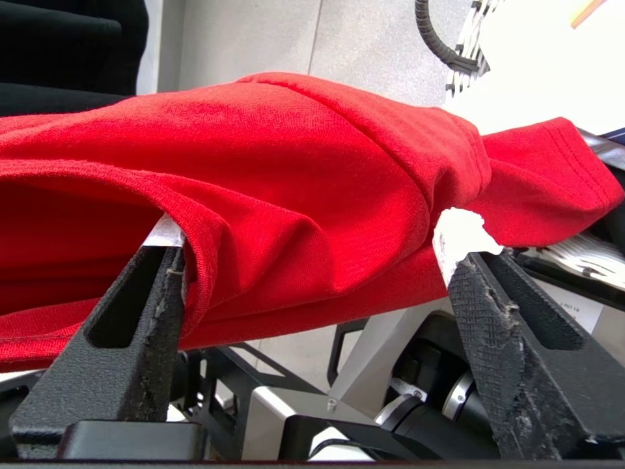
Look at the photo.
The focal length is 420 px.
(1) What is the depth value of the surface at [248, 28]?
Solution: 119.3 cm
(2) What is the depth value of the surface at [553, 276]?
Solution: 50.2 cm
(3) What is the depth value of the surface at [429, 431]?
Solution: 45.0 cm
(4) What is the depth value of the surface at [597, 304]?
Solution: 46.6 cm
